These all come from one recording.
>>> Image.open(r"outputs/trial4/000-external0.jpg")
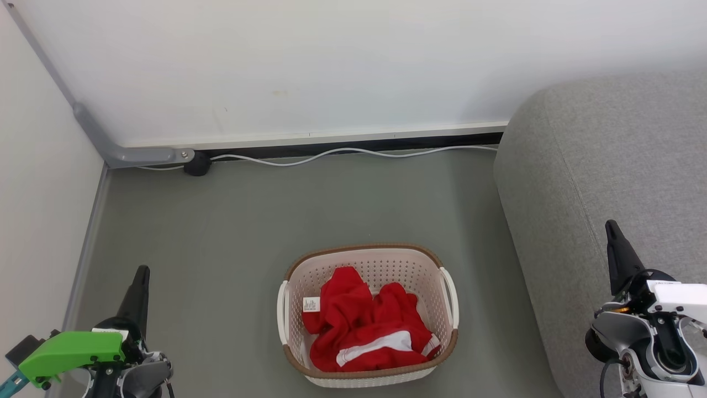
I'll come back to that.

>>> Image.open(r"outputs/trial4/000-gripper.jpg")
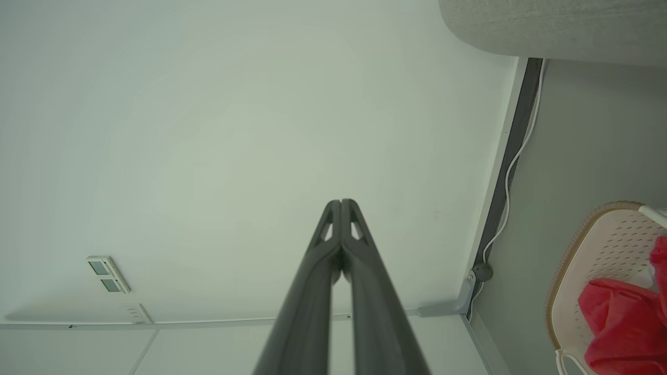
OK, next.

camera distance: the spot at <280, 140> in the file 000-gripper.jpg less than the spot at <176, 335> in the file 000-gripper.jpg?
Yes.
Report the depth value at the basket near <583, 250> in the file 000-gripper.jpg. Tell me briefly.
0.350m.
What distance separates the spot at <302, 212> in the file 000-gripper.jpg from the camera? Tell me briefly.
Roughly 0.700m.
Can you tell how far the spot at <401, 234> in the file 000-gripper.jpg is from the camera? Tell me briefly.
Maybe 0.749m.
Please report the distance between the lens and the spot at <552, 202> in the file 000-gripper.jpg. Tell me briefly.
Close to 0.538m.
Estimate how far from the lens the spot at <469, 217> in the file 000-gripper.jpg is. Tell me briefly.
That's 0.728m.
